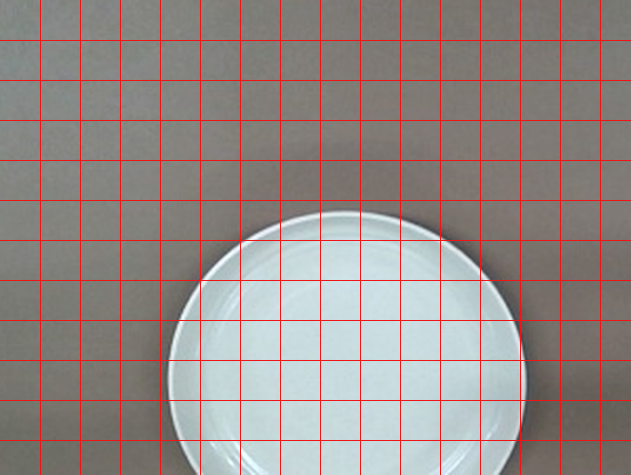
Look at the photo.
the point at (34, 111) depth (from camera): 18 inches
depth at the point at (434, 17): 17 inches
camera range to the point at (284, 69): 18 inches
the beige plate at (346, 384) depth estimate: 18 inches
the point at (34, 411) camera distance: 19 inches
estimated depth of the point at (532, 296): 18 inches
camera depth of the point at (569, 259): 18 inches
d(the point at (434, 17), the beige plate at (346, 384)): 8 inches
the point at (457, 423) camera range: 18 inches
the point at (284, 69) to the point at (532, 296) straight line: 7 inches
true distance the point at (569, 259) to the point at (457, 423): 5 inches
